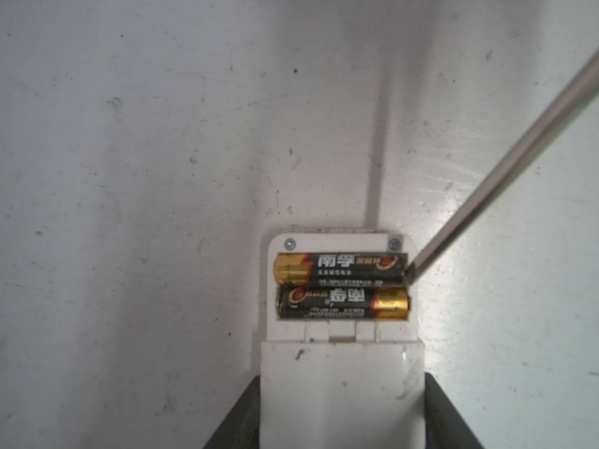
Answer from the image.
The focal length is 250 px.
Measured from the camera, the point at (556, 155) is 3.6 in away.
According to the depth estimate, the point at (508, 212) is 3.6 in from the camera.
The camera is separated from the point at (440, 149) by 3.8 in.
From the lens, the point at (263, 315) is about 3.9 in away.
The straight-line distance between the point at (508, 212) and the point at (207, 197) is 4.7 in.
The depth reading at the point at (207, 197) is 4.2 in.
